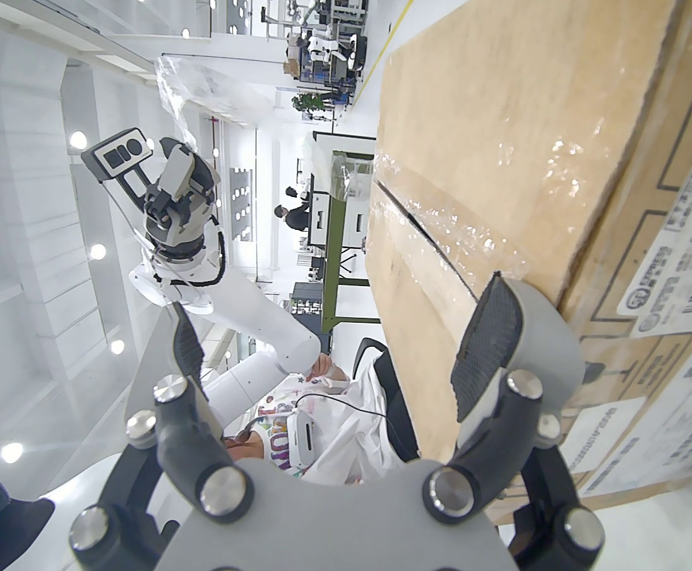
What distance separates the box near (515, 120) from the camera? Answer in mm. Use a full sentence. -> Measured from the camera, the box near (515, 120) is 94 millimeters away.
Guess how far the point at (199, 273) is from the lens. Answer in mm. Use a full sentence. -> The z-distance from the camera to the point at (199, 273) is 406 millimeters.
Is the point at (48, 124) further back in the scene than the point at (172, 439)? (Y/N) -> Y
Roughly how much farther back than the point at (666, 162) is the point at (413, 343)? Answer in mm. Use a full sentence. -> With the point at (666, 162) set to zero depth, the point at (413, 343) sits at 155 millimeters.
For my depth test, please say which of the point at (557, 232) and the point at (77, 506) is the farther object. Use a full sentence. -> In this photo, of the point at (557, 232) and the point at (77, 506), the more distant one is the point at (77, 506).
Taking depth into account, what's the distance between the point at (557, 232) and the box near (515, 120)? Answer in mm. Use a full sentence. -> The point at (557, 232) and the box near (515, 120) are 44 millimeters apart.
